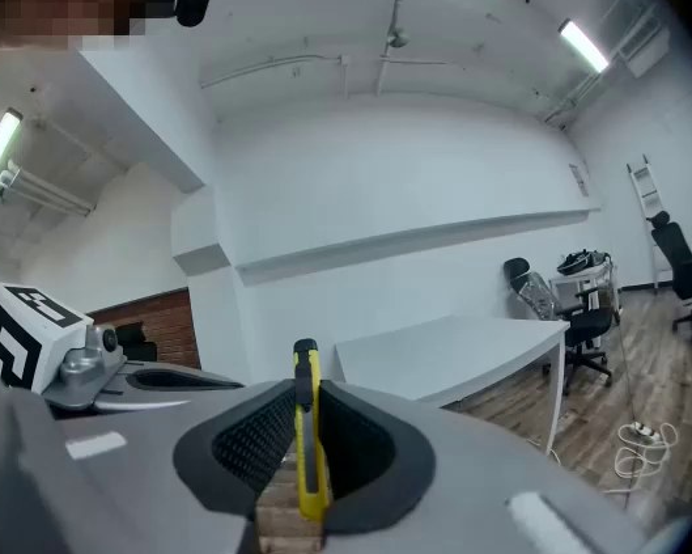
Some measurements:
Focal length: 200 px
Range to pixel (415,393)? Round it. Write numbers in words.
Fifty-four centimetres

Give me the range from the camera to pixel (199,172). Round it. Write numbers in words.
One hundred nine centimetres

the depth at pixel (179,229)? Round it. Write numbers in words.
One hundred eleven centimetres

